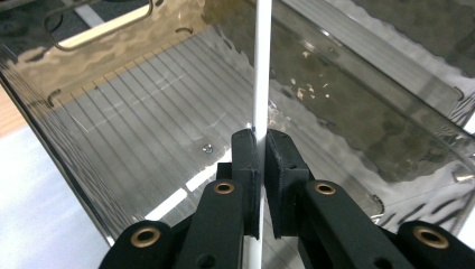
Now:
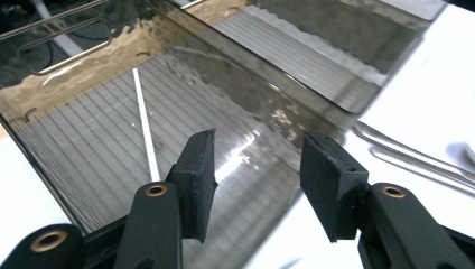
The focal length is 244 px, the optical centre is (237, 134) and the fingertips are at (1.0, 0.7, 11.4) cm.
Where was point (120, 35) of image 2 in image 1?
[161, 4]
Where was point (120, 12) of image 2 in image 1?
out of view
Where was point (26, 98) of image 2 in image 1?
[49, 77]
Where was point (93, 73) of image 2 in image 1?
[126, 50]
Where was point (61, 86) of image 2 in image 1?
[88, 65]
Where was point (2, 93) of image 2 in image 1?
[21, 70]
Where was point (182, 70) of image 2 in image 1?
[233, 54]
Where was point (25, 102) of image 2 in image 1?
[47, 82]
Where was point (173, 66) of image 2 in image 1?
[221, 48]
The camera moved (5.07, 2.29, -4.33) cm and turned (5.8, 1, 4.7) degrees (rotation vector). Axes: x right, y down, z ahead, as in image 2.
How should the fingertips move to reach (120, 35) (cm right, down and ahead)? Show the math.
Same point in image 1: (161, 4)
Lens distortion: small
Corrected for the turn = (161, 4) rotated by (-5.8, -1, -4.7) degrees = (151, 40)
Disparity in x = 151 - 120 = 31 px
Pixels from centre = 151 - 237 = -86 px
Depth = (focal length * move right - pixels from centre * move ahead) / disparity = (244 * 5.07 - (-86) * (-4.33)) / 31 = (1237.08 - 372.38) / 31 = 864.7 / 31 = 27.9 cm
Right of the camera ~ -13.6 cm
Down from the camera ~ -11.5 cm
Offset = (right, down, depth) - fingertips = (-13.6, -11.5, 27.9) - (1.0, 0.7, 11.4) = (-14.6, -12.2, 16.5) cm
Between the fingers? no
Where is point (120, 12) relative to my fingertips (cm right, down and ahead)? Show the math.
Same point in image 1: out of view, so can't triangulate
Depth by eye ~ 25.9 cm
Right of the camera ~ -12.6 cm
Down from the camera ~ -13.1 cm
Offset = (right, down, depth) - fingertips = (-12.6, -13.1, 25.9) - (1.0, 0.7, 11.4) = (-13.6, -13.8, 14.5) cm
Between the fingers? no
